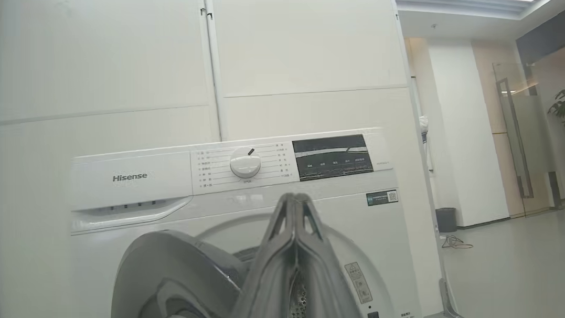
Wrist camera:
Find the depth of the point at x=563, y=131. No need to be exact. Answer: 3.1 m
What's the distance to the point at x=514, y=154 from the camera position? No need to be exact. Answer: 3.1 m
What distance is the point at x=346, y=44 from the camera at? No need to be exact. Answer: 1.0 m
